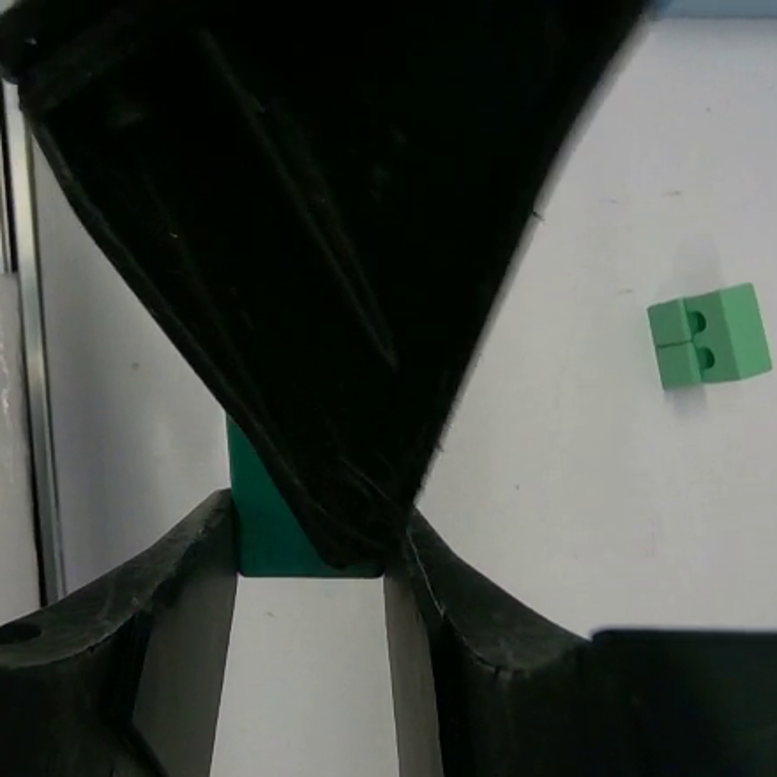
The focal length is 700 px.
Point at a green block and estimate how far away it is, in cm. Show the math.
Pixel: (731, 343)
Opposite edges: (718, 291), (738, 379)
Span in pixels = √((738 - 718)² + (379 - 291)²) = 90 px
Actual span ≈ 5.7 cm
Distance = focal length · actual span / span in pixels = 700 · 5.7 / 90 = 44.3 cm
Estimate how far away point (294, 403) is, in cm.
10.4
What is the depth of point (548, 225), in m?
0.470
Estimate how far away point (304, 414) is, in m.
0.104
